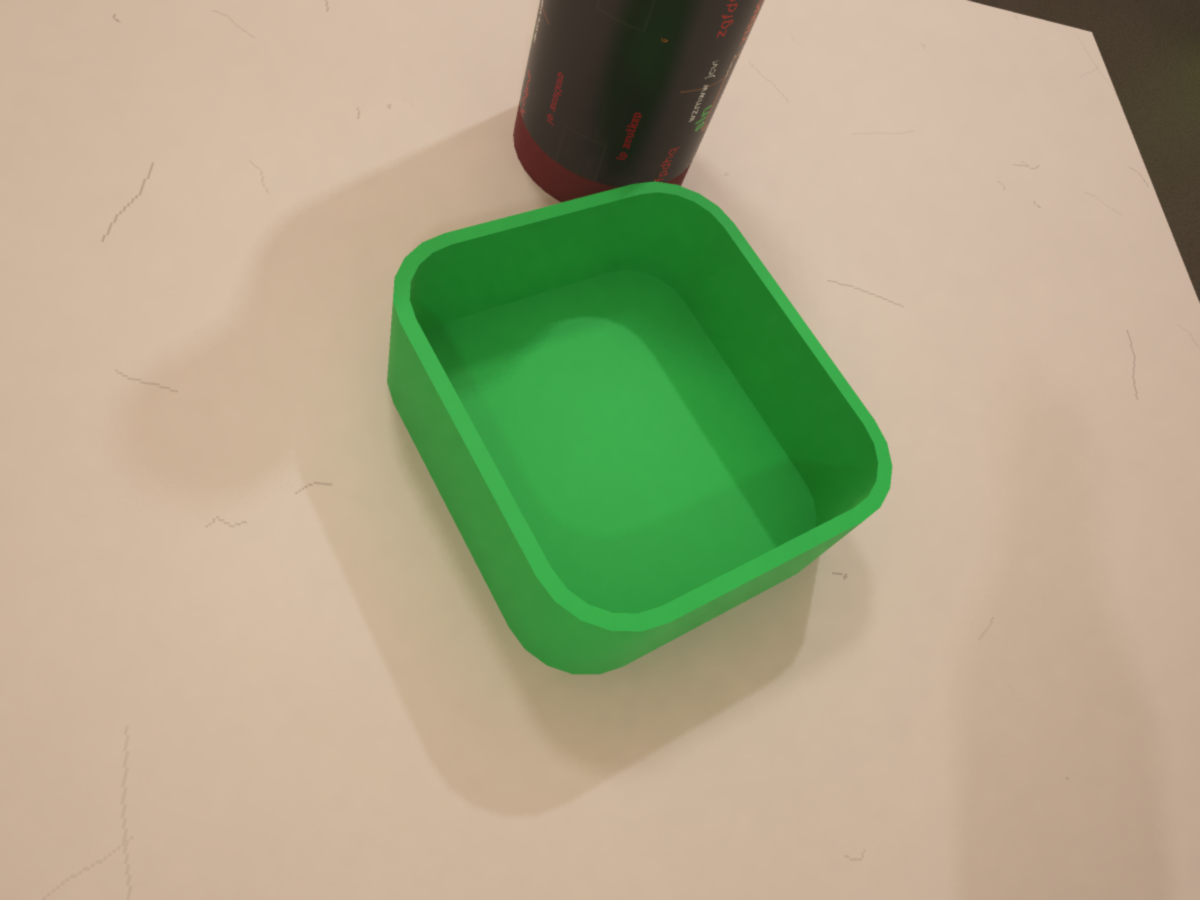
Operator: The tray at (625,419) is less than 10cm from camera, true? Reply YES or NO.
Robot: NO
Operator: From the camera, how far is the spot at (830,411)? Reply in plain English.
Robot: Its depth is about 25cm.
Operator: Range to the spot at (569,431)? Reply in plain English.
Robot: 26cm from the camera.
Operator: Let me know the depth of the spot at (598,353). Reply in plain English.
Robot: It's 28cm away.
